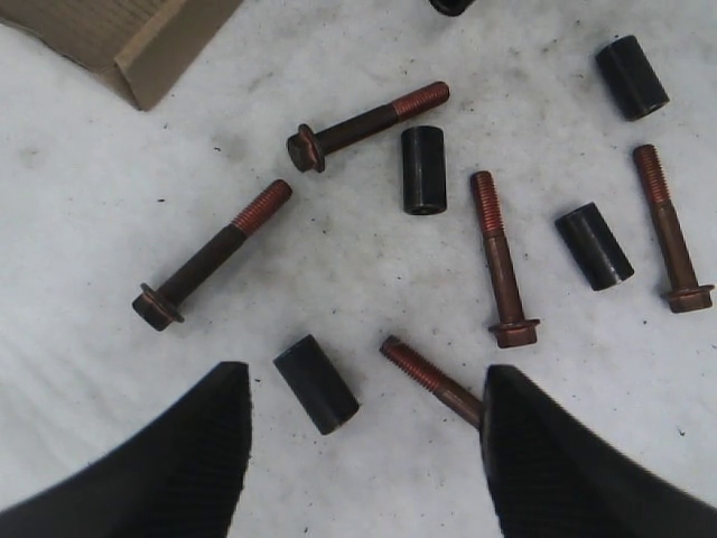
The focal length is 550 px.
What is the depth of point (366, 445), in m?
0.21
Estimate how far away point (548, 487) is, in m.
0.08
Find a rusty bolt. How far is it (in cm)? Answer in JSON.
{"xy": [466, 406], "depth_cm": 21.2}
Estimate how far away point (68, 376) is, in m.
0.21
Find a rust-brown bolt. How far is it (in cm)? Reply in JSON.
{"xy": [513, 331], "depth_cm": 21.5}
